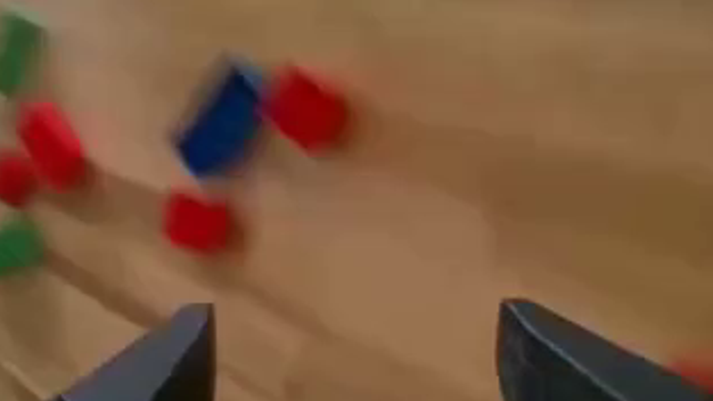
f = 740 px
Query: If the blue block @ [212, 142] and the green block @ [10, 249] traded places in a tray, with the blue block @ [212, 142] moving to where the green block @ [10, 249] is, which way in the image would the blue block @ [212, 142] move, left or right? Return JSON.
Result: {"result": "left"}
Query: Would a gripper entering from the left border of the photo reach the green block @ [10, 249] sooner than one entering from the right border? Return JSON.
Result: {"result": "yes"}
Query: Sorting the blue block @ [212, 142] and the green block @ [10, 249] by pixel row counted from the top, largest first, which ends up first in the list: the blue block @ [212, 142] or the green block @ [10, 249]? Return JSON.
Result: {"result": "the green block"}
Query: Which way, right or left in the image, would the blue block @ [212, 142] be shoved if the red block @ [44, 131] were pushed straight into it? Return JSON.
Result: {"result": "right"}
